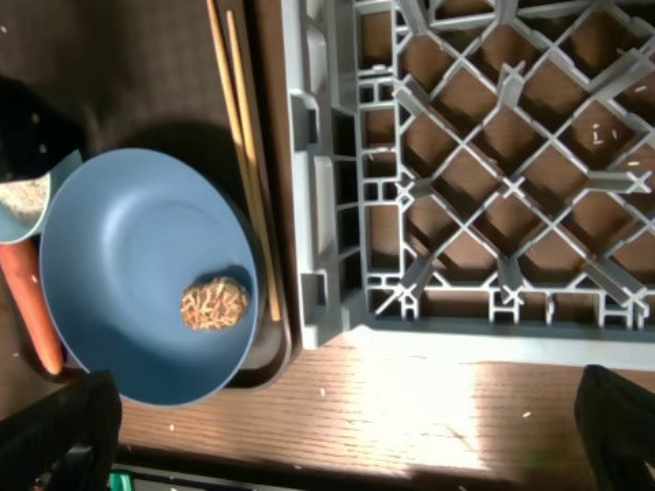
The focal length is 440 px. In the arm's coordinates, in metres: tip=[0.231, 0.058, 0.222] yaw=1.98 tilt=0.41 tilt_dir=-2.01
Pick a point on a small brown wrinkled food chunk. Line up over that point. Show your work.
Small brown wrinkled food chunk: at (213, 307)
Spot straight below the gripper: (441, 256)
Error right in the image ≈ -0.175 m
Error up in the image ≈ -0.047 m
Image right, in the arm's axes = (cos(yaw), sin(yaw)) = (cos(1.98), sin(1.98)) = (-0.398, 0.917)
Image up, in the arm's axes = (-sin(yaw), cos(yaw)) = (-0.917, -0.398)
Move = error right × image right + error up × image up = -0.175 × (-0.398, 0.917) + (-0.047) × (-0.917, -0.398) = (0.113, -0.142) m
New position = tip + move = (0.231, 0.058) + (0.113, -0.142) = (0.344, -0.084) m
Distance to move = √(0.113² + (-0.142)²) = 0.181 m
Lined up already (within 0.02 m)? 0.181 ≥ 0.02, so no
